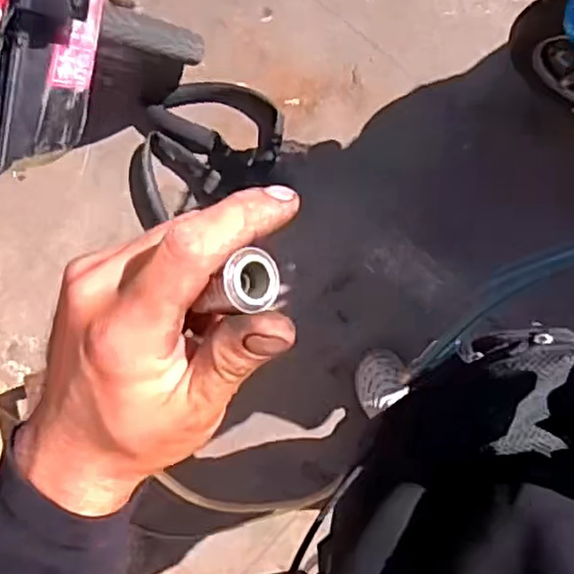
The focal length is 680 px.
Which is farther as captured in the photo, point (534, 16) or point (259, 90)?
point (259, 90)

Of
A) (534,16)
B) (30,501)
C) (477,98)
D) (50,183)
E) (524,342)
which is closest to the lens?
(30,501)

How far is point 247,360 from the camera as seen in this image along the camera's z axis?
9.82 inches

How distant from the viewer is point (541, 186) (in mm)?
1390

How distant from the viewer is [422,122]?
4.958 ft

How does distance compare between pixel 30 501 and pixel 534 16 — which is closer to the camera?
pixel 30 501

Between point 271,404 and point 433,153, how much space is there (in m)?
0.686

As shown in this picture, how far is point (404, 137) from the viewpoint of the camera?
5.019 feet

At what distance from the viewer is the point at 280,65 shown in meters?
1.576

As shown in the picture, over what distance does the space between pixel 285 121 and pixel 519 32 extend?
21.23 inches

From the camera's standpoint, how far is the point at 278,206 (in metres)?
0.251

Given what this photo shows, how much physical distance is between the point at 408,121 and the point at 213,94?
464mm

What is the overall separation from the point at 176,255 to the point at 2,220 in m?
1.690

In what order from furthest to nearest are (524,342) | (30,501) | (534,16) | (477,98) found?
(477,98) > (534,16) > (524,342) > (30,501)

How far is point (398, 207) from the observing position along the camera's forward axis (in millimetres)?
1536

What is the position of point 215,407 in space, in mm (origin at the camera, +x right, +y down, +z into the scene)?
(-28, 47, 266)

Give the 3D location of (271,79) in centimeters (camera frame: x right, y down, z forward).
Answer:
(-3.7, -48.8, 158.2)

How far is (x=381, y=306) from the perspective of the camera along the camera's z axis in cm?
153.9

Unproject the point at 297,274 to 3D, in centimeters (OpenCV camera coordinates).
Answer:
(2.6, -3.0, 157.6)

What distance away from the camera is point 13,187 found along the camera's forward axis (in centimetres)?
173.2

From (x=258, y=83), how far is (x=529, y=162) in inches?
25.11

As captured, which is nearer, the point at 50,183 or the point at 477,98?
the point at 477,98

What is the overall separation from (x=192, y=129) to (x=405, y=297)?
25.08 inches
